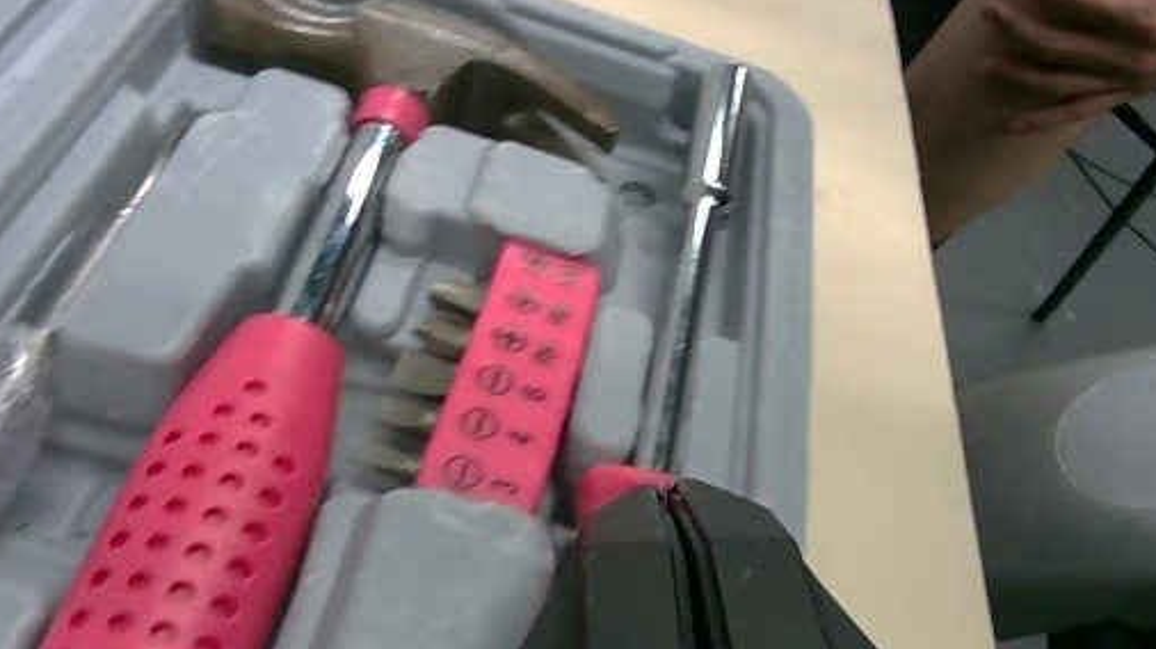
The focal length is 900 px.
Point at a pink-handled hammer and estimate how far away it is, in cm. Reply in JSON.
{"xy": [145, 615], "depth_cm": 9.3}
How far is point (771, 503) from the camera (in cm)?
12.2
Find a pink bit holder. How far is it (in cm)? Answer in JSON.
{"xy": [499, 385], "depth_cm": 12.1}
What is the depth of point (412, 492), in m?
0.11
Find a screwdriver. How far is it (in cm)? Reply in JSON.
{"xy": [697, 247], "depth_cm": 14.8}
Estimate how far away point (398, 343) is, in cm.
13.0
